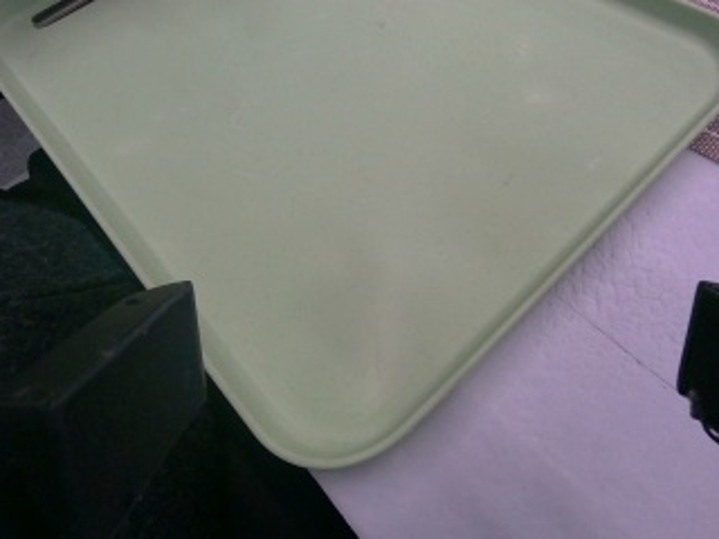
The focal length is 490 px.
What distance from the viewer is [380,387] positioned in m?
0.176

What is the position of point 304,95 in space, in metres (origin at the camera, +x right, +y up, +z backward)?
(-0.028, 0.090, -0.254)

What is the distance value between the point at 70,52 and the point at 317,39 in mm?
156

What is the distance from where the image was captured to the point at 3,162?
1351mm

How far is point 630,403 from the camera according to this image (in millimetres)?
159

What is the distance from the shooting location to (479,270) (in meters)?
0.189

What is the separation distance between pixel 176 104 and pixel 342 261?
0.141 meters

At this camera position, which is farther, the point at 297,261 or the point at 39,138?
the point at 39,138

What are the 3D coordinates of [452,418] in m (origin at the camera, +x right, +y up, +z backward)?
(0.033, -0.052, -0.168)

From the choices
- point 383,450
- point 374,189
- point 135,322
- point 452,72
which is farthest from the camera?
point 452,72

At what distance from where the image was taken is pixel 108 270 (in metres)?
0.230

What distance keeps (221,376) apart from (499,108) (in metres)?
0.169

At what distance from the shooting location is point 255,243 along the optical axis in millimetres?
216

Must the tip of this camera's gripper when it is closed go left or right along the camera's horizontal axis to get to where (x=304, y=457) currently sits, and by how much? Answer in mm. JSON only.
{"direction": "left", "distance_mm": 35}

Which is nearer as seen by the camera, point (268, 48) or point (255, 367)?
point (255, 367)

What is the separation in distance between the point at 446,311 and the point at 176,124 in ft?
0.575

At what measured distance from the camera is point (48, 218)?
0.896ft

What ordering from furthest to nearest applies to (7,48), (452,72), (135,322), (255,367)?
(7,48)
(452,72)
(255,367)
(135,322)

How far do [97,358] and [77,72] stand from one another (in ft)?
0.966

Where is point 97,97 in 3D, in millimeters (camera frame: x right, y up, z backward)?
(-146, 97, -284)

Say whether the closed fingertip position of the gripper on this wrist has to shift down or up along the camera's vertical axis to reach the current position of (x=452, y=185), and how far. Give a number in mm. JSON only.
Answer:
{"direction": "up", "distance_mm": 43}

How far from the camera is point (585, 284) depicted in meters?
0.181

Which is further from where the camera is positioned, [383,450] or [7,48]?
[7,48]

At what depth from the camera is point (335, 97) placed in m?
0.249

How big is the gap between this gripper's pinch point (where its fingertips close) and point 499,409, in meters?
0.076

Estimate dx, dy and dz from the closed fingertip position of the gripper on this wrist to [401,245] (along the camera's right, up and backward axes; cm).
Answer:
(0.0, 1.6, -9.0)

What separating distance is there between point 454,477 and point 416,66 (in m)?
0.195
